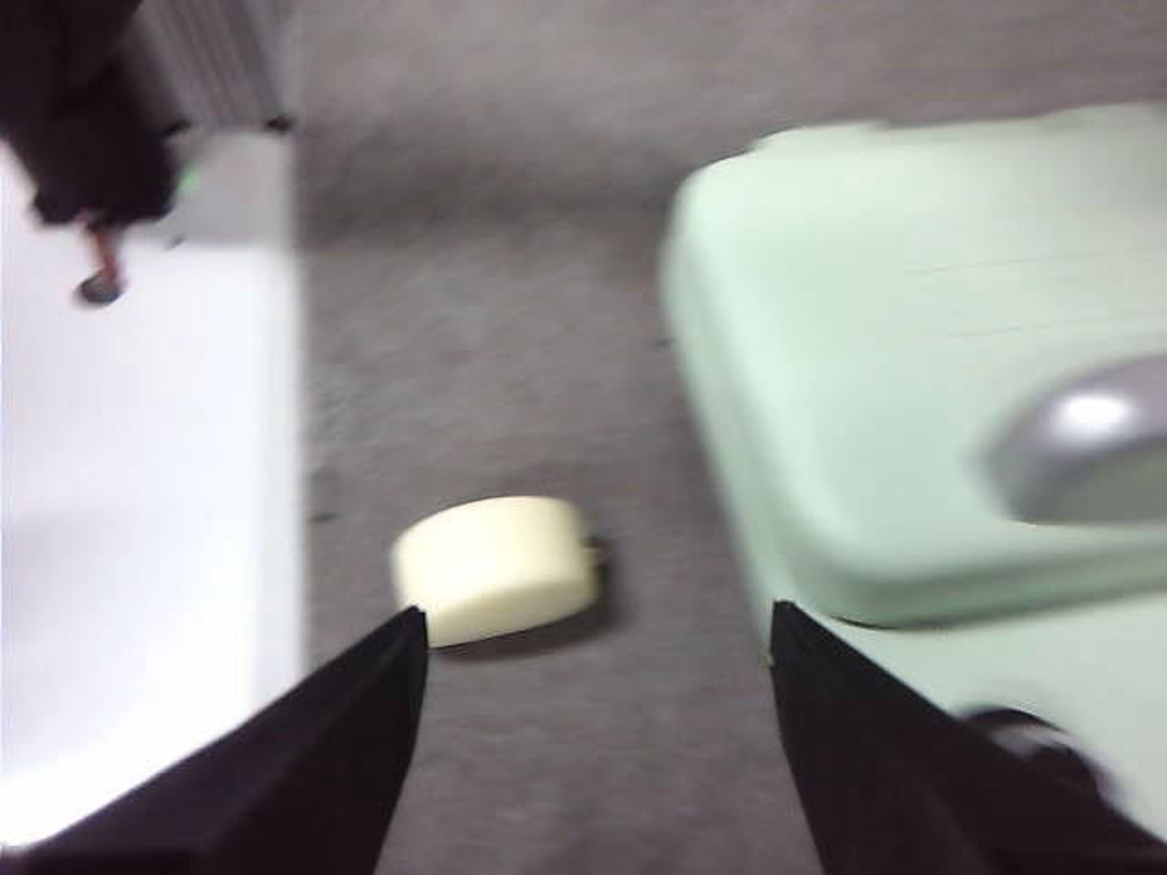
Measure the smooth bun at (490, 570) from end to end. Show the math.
Actual span ≈ 7.6 cm
Endpoints: (394, 594), (603, 542)
Span in pixels = √((603 - 394)² + (594 - 542)²) = 215 px
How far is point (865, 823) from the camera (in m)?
0.09
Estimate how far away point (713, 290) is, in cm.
25.7
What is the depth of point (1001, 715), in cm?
20.5
